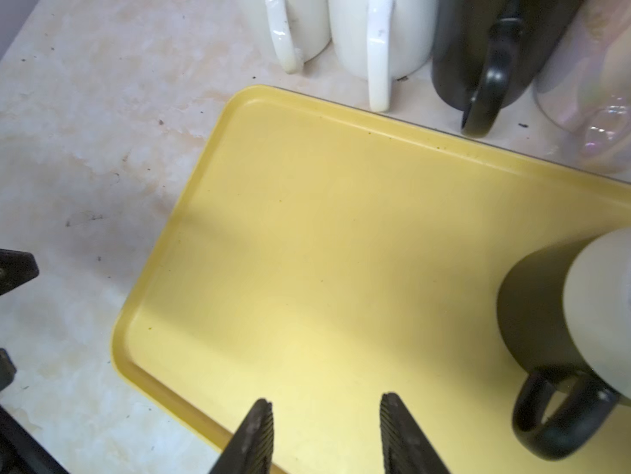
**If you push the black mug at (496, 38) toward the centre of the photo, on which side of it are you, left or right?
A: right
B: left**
A

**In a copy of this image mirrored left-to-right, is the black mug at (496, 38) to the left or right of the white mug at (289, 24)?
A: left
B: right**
A

